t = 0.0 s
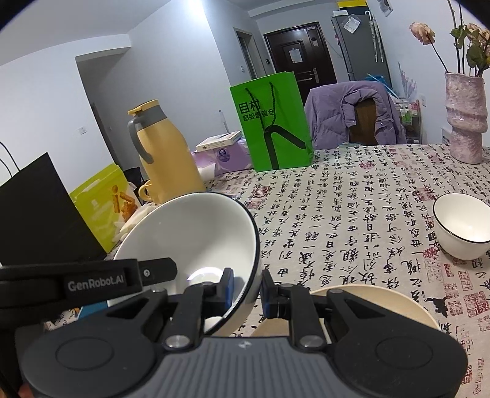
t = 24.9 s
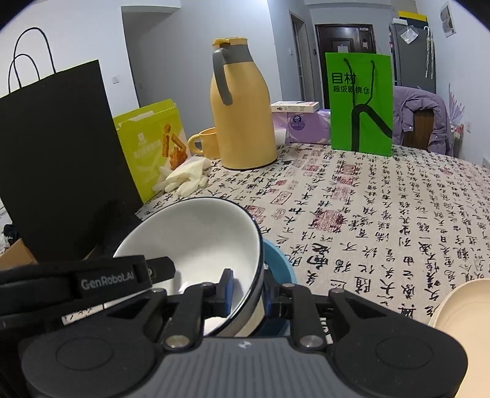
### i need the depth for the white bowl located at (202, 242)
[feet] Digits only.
0.6

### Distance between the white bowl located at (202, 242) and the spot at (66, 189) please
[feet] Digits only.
1.0

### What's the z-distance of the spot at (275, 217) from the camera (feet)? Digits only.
1.2

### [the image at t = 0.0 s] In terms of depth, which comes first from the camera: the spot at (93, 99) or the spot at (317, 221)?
spot at (317, 221)

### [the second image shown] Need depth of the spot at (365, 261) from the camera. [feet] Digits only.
0.8

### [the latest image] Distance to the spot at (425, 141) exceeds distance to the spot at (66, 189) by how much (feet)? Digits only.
1.9

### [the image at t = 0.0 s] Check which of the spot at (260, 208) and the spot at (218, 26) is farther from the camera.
spot at (218, 26)

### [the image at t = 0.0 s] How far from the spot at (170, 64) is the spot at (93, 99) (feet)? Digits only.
6.8

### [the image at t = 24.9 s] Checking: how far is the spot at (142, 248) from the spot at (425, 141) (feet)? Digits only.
4.4

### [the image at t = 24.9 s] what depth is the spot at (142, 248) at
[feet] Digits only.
0.5

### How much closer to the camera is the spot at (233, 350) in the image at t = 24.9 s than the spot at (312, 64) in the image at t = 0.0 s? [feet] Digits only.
12.1

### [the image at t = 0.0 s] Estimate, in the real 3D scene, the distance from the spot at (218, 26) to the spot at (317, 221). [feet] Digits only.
10.8

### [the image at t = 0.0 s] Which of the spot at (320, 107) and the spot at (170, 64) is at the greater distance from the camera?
spot at (170, 64)

